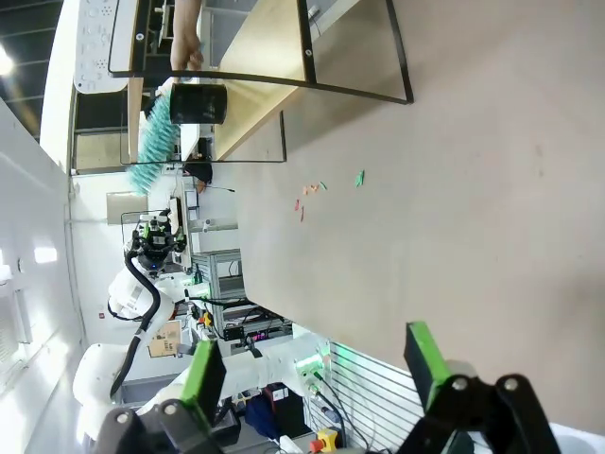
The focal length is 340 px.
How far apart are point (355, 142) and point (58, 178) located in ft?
18.78

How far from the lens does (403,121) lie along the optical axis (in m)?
0.44

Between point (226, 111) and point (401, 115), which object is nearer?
point (401, 115)

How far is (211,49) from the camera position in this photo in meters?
2.02

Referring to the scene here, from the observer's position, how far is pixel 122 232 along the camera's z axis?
5.63 m

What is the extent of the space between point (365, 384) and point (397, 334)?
0.40 m

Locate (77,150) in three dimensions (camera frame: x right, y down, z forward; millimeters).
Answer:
(-4132, -1508, 5143)

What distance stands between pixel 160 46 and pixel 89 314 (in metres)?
5.29

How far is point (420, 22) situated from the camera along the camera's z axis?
37.4 cm

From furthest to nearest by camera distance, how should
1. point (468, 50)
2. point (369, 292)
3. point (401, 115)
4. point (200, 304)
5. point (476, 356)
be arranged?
1. point (200, 304)
2. point (369, 292)
3. point (401, 115)
4. point (476, 356)
5. point (468, 50)

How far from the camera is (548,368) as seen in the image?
268 mm

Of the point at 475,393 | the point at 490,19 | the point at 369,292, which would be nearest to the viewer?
the point at 475,393

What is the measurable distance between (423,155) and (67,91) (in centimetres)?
664.3

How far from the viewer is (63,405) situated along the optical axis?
3085 millimetres

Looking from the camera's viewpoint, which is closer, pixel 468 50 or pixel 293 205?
pixel 468 50

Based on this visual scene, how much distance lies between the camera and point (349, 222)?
57.4 centimetres

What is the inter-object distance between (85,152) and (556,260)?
6.69m

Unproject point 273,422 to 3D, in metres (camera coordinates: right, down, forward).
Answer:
(-0.207, 1.312, 2.119)

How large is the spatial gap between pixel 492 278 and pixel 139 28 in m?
0.44

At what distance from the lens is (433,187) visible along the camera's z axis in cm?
40.4

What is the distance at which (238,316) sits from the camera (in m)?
2.64

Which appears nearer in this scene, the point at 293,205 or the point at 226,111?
the point at 226,111

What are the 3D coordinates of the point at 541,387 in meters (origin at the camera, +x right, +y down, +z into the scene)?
(0.253, 0.163, 0.274)
